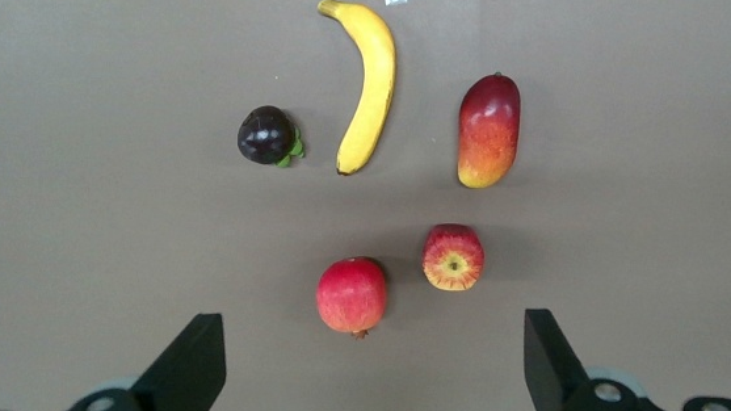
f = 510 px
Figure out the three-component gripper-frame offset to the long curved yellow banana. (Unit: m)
Left by 0.042 meters, up by 0.144 meters and forward by 0.383 meters

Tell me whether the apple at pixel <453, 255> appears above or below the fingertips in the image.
Above

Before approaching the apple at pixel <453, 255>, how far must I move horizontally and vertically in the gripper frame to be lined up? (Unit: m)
Right by 0.055 meters and down by 0.097 meters

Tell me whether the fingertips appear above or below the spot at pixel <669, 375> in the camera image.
Above

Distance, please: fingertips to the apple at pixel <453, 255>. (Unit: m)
0.369 meters

